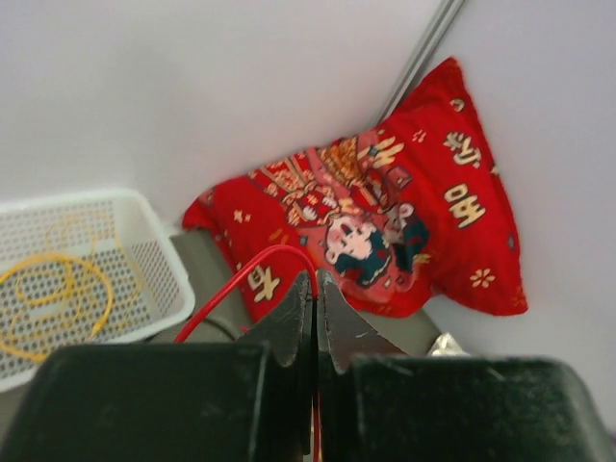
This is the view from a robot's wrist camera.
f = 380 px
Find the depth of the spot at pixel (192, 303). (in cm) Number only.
55.2
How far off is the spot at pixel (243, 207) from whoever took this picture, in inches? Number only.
27.4
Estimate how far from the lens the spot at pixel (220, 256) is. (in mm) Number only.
749
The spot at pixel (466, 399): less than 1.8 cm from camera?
No
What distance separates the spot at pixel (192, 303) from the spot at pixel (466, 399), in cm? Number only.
56.3
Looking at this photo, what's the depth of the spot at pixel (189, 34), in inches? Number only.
19.4
